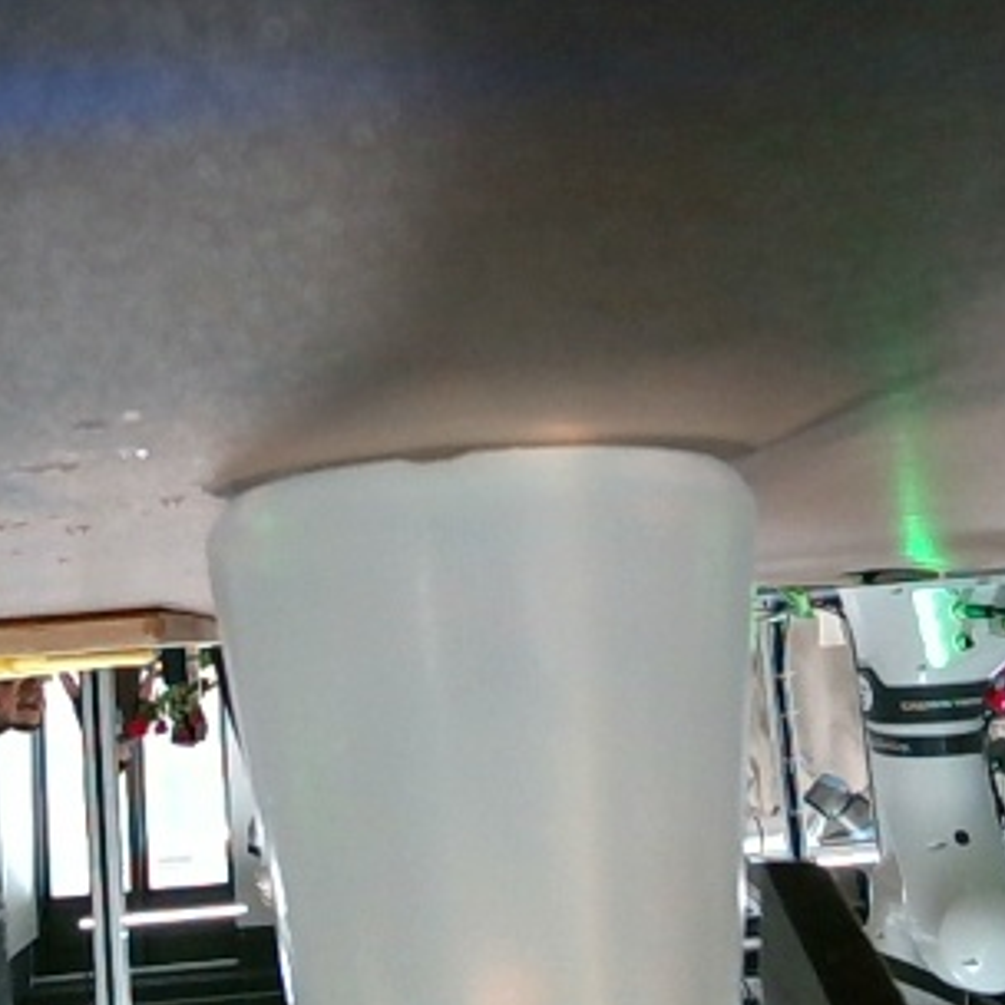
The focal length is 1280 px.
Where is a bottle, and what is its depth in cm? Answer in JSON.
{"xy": [477, 804], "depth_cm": 13.8}
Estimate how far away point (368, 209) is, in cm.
6.5
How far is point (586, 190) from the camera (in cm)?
6.5
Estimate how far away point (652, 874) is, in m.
0.141
